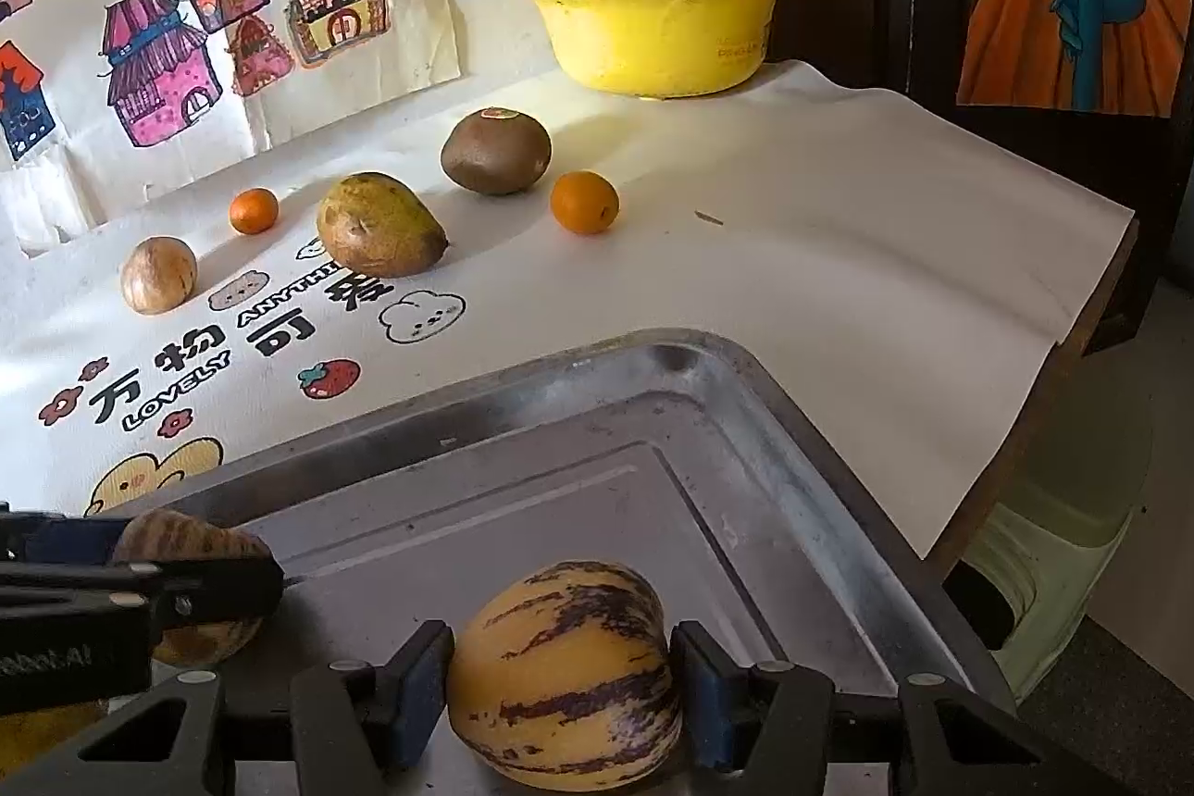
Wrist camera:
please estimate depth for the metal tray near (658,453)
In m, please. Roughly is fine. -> I'd say 0.23 metres.
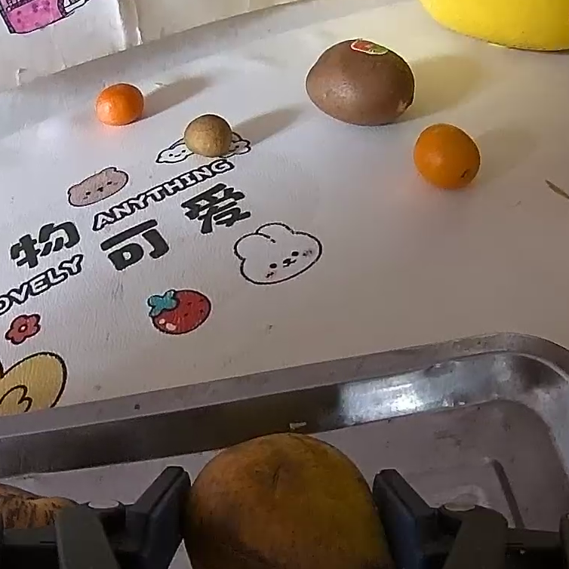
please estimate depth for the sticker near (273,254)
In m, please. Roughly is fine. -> I'd say 0.26 metres.
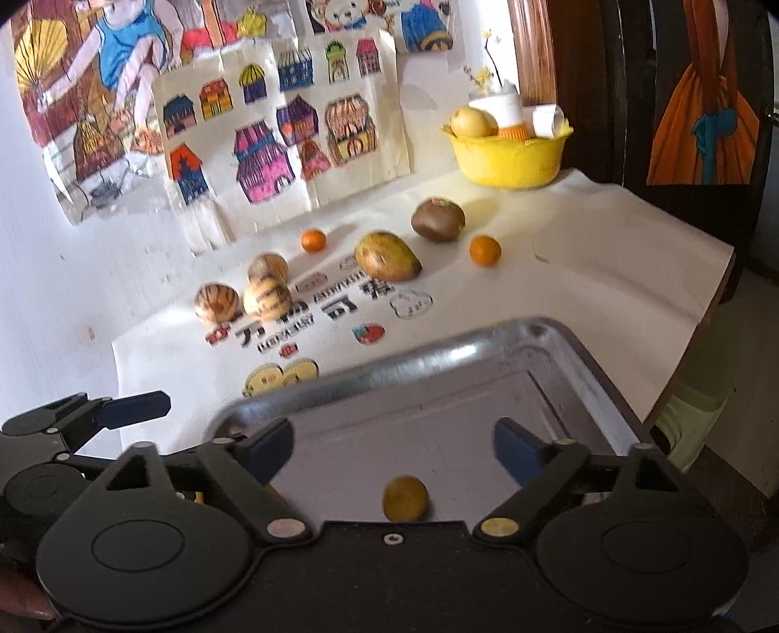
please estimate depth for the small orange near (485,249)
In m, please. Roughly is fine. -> I'd say 0.37 metres.
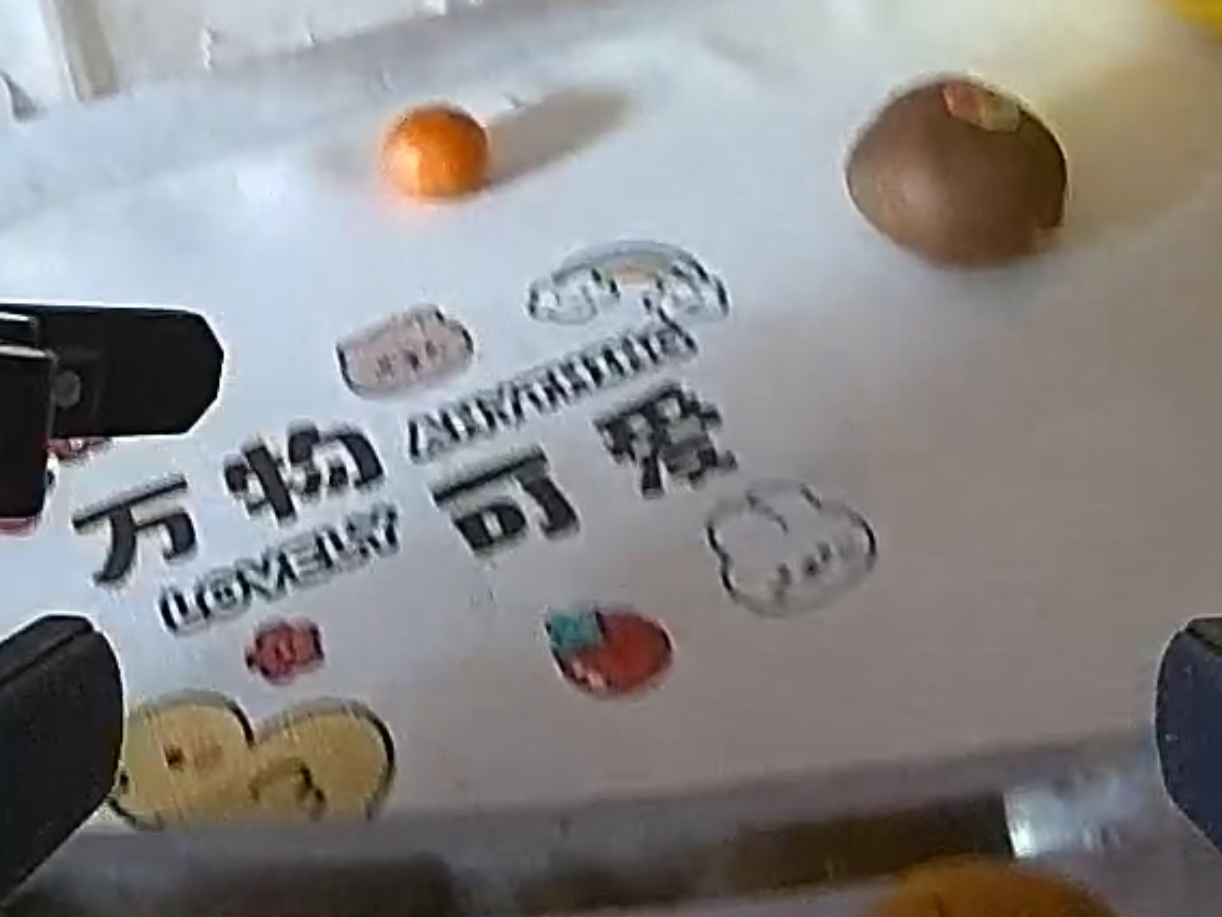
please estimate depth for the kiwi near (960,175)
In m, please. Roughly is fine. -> I'd say 0.46 metres.
